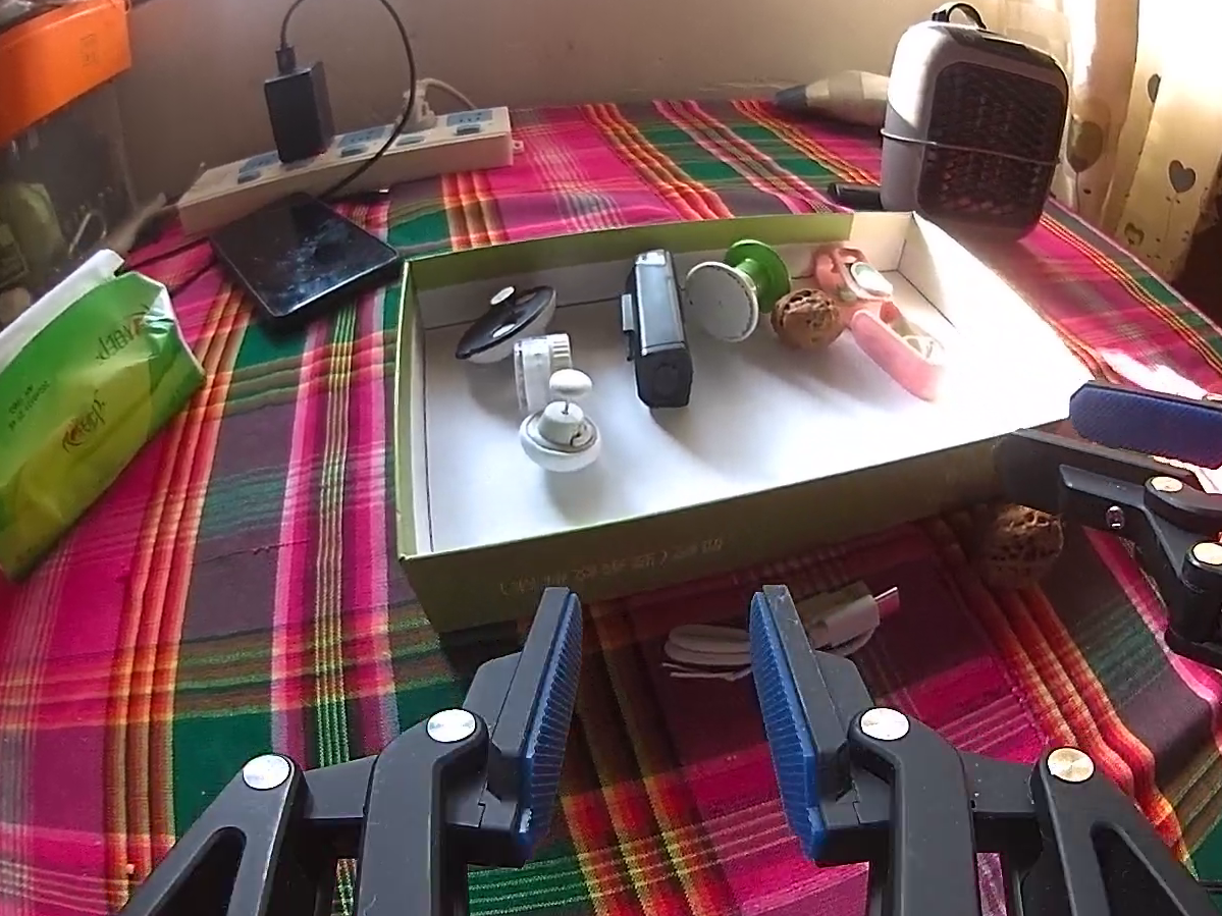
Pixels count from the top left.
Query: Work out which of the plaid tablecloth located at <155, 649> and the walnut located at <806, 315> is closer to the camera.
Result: the plaid tablecloth
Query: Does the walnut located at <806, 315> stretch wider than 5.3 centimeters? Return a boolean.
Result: false
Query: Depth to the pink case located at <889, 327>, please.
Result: about 25.2 centimeters
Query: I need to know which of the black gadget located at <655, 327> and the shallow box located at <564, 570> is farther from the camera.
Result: the black gadget
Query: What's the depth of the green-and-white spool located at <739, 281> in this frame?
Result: about 22.9 centimeters
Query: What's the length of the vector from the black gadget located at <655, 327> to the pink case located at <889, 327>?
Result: about 10.7 centimeters
